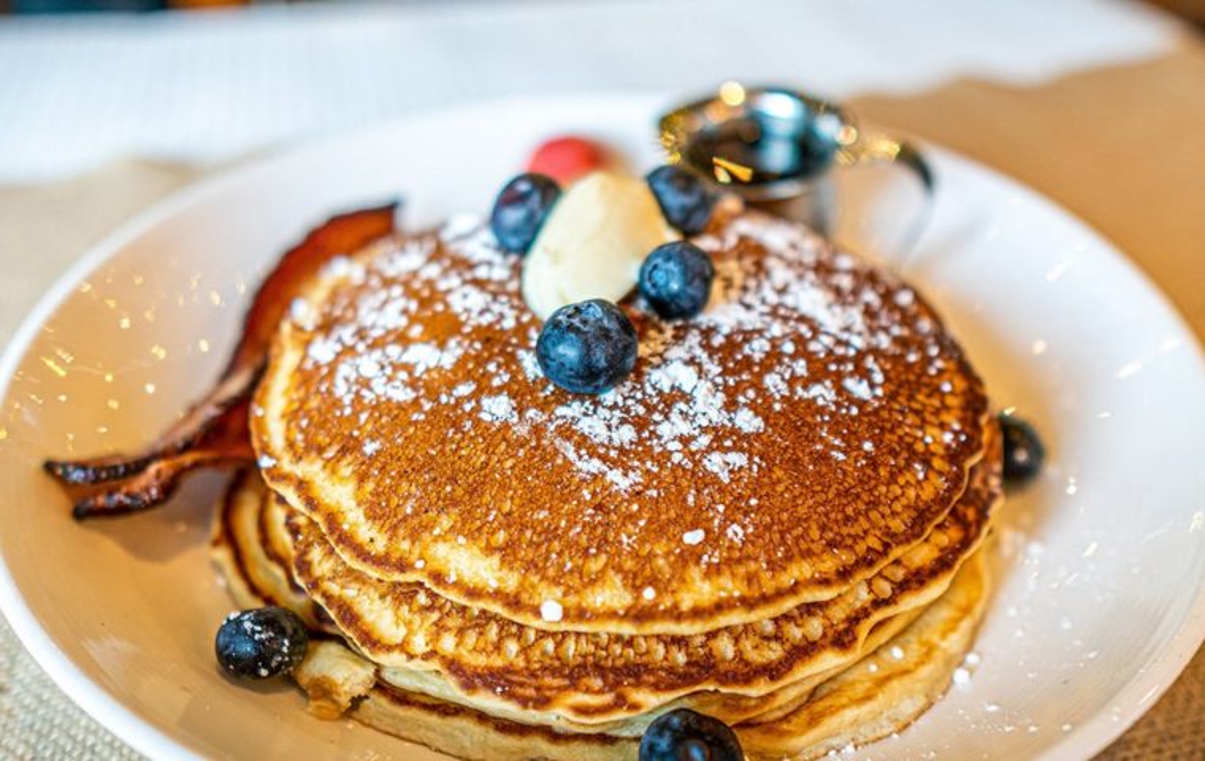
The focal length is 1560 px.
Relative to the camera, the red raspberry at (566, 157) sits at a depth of 15 in.
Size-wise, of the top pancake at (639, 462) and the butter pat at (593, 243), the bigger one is the top pancake.
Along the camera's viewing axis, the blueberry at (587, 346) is 10 in out.
